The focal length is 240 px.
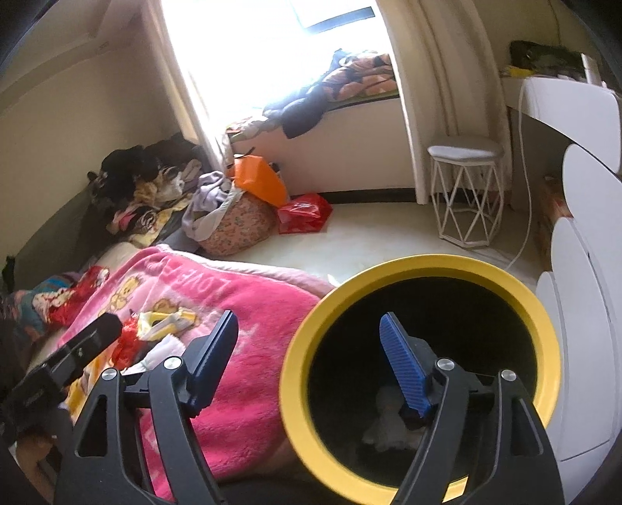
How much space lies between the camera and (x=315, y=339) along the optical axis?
24.0 centimetres

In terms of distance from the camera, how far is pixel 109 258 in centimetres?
111.3

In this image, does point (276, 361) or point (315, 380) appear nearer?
point (315, 380)

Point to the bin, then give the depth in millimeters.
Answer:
(420, 268), 263 millimeters

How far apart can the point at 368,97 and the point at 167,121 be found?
2189 millimetres

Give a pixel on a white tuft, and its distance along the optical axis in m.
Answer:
(163, 350), 0.267 m

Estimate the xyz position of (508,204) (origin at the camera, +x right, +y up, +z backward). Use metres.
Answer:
(1.119, 0.285, -0.979)

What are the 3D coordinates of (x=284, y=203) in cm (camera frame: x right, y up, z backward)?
(-17.6, 35.4, -160.9)

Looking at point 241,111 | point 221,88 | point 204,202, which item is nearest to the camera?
point 204,202

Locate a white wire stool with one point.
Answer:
(465, 190)

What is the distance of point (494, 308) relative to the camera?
0.674 ft

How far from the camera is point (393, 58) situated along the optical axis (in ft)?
2.274

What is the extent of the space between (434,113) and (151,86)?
280.9 cm

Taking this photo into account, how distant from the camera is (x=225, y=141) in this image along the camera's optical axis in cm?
167.8

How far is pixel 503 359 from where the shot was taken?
0.620ft

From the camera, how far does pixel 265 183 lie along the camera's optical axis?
1.487m

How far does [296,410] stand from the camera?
0.569 feet

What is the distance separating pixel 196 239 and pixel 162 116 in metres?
1.763

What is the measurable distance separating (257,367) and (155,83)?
9.760ft

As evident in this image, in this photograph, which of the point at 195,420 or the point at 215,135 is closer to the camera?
the point at 195,420
